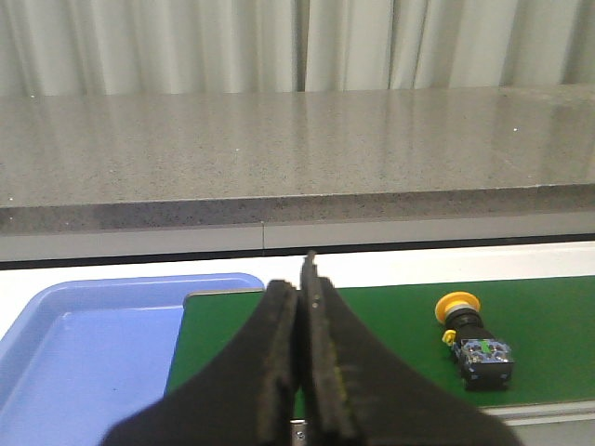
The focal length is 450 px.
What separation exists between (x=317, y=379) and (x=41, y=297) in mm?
529

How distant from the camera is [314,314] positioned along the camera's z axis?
0.316 ft

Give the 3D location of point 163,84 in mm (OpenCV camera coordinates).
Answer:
(-349, -306, 1182)

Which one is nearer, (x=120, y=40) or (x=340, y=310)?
(x=340, y=310)

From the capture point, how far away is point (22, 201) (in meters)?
0.596

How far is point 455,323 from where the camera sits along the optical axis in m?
0.387

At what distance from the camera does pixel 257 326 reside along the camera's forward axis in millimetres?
92

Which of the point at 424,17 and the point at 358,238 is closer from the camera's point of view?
the point at 358,238

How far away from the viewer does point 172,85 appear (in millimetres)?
1184

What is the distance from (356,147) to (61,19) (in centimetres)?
79.8

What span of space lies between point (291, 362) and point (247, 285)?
0.455m

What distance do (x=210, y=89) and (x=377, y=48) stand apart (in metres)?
0.450

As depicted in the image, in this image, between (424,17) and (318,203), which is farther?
(424,17)

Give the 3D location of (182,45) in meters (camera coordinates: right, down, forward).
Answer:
(-0.288, -0.392, 1.142)

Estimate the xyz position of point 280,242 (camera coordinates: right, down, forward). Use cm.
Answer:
(-2.6, 5.8, 64.5)

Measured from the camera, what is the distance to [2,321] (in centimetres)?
52.0

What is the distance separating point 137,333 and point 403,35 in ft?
3.301

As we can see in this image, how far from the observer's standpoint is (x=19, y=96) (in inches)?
45.35

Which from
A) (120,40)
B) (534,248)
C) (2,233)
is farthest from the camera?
(120,40)

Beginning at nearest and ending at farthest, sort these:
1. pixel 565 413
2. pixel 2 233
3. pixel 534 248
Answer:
pixel 565 413 → pixel 2 233 → pixel 534 248

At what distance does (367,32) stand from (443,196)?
69.9 centimetres

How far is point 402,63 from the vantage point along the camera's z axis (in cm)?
122.5

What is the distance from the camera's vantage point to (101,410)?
0.413m
